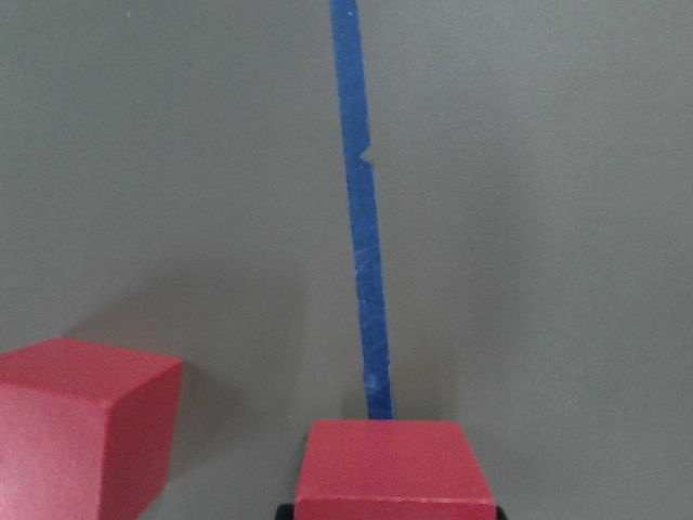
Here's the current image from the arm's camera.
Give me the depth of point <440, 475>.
Approximately 13.5 centimetres.
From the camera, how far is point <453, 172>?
Approximately 18.2 centimetres.
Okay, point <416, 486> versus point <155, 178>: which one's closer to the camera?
Point <416, 486>.
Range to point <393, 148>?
Approximately 18.2 centimetres.
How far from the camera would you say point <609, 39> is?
Approximately 17.8 centimetres.
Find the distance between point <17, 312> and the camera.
Approximately 19.1 centimetres.
